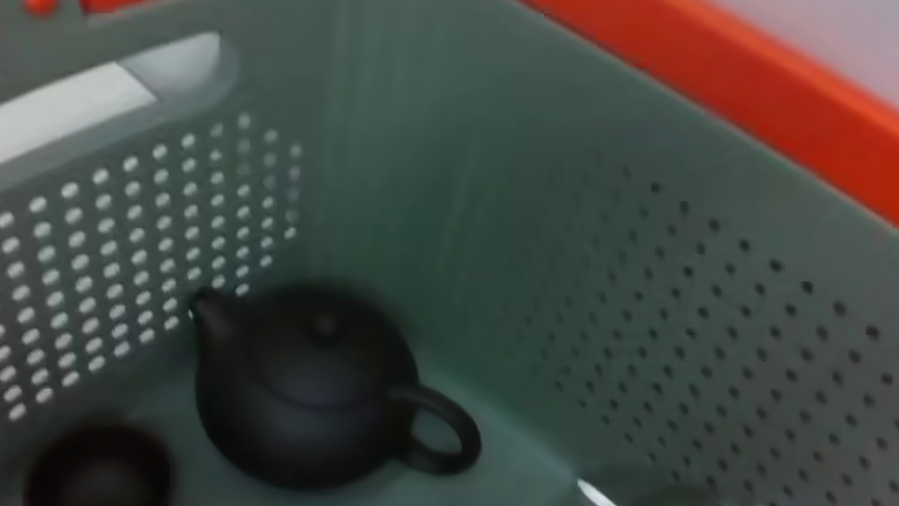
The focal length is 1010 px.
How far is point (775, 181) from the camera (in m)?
0.273
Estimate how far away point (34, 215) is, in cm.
29.5
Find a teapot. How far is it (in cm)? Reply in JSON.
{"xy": [310, 392], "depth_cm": 34.1}
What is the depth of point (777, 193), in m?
0.274
